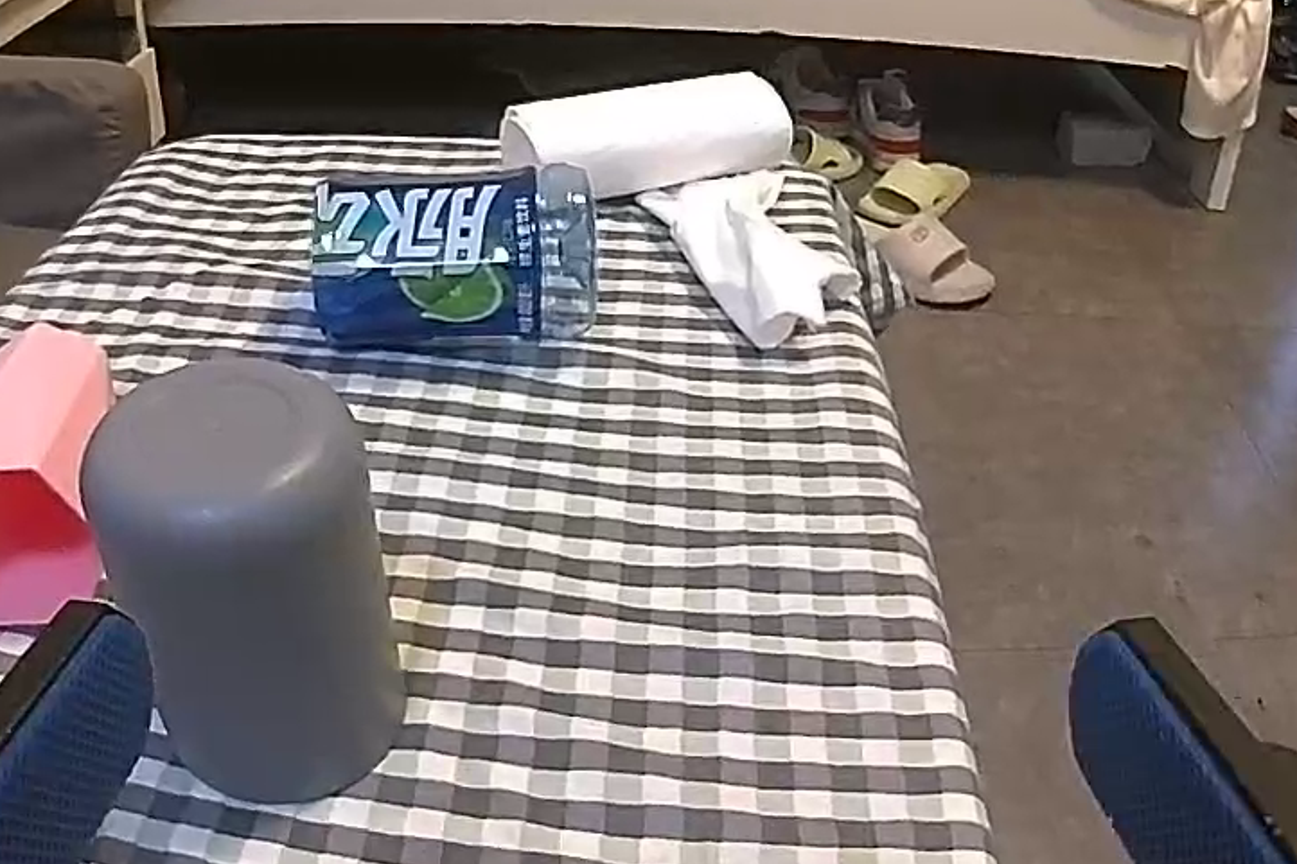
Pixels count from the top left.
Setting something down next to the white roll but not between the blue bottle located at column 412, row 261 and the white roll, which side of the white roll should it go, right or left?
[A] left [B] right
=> B
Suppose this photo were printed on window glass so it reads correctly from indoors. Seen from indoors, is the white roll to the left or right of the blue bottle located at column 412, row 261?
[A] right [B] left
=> A
